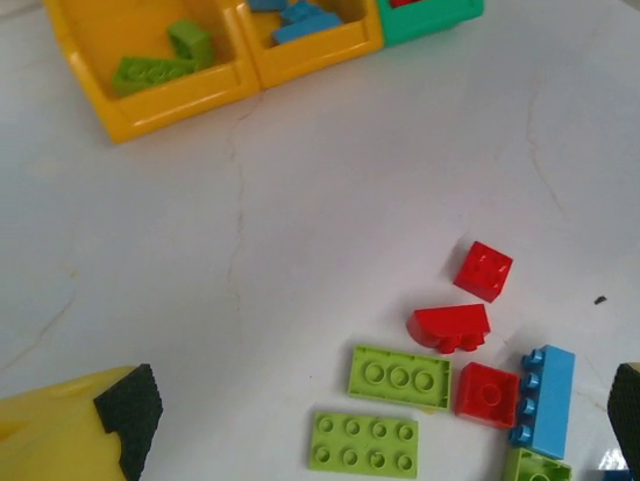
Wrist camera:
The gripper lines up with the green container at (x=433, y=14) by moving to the right.
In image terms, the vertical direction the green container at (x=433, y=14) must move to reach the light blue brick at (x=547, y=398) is down.
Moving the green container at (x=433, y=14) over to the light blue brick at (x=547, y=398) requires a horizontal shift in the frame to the right.
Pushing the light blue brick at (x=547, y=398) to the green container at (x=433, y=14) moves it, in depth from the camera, farther
